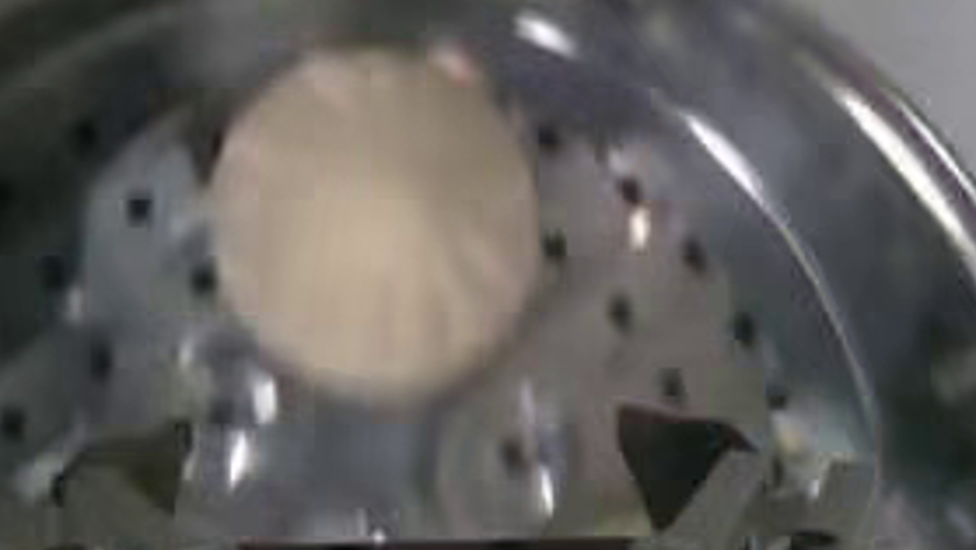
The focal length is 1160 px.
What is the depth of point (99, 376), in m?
0.270
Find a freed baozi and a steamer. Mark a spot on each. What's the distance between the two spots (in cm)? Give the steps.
Freed baozi: pixel (372, 232), depth ≈ 23.6 cm
Steamer: pixel (932, 404), depth ≈ 24.5 cm
Difference in the image plane ≈ 12.5 cm
Depth difference = 24.5 − 23.6 = 0.9 cm
Straight-line distance = √(difference in the image plane² + depth difference²) = √(12.5² + 0.9²) = 12.5 cm
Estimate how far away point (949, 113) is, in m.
0.470
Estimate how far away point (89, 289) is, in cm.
27.2
